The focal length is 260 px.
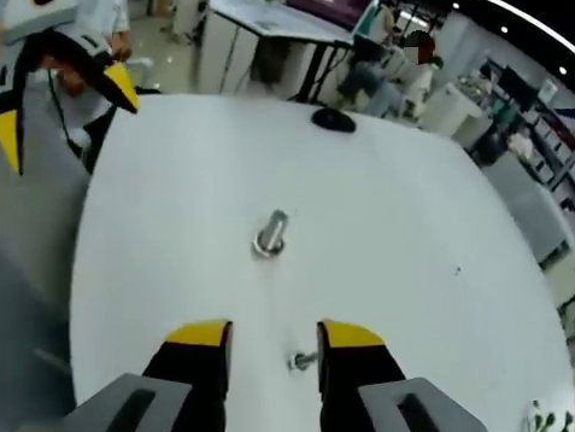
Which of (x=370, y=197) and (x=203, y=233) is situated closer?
(x=203, y=233)

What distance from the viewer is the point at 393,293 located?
32.8cm

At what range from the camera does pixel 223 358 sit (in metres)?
0.076

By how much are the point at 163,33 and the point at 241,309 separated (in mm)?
3933

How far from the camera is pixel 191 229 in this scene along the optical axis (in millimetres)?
296

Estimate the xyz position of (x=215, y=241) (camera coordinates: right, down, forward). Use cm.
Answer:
(-8.6, 3.2, 29.7)

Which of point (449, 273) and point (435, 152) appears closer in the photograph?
point (449, 273)

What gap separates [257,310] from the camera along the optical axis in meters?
0.261

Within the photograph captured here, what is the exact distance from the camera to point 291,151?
0.457 metres

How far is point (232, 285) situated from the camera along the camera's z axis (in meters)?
0.270

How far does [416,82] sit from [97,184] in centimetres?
212.9

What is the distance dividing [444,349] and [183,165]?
0.484 m

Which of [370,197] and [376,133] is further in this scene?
[376,133]

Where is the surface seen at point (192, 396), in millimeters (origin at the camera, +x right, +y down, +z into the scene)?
(-25, 50, 53)

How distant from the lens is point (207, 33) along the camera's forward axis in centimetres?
137.7

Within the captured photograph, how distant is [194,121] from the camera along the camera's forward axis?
436 mm

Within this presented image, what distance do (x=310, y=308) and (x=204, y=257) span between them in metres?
0.136

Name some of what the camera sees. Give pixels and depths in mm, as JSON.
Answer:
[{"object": "small upright bolt", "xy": [304, 361], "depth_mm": 234}, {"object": "large upright bolt", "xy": [271, 232], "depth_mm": 283}]
